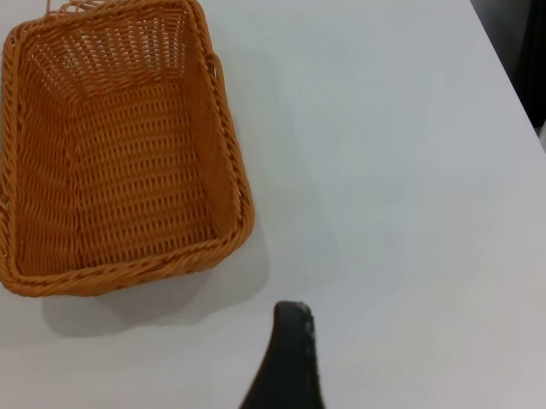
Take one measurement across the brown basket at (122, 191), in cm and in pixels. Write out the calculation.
Physical size ≈ 18.1 cm
Opposite edges: (2, 144), (237, 144)
Size in pixels = 237 - 2 = 235 px
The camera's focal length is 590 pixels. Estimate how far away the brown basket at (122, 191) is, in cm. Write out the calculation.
Distance from the camera = focal length * physical size / size in pixels = 590 * 18.1 / 235 = 45.4 cm
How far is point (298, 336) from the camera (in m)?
0.108
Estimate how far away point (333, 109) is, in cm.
52.6
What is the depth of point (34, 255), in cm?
42.5
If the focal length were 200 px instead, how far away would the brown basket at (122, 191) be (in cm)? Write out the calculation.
Distance from the camera = focal length * physical size / size in pixels = 200 * 18.1 / 235 = 15.4 cm
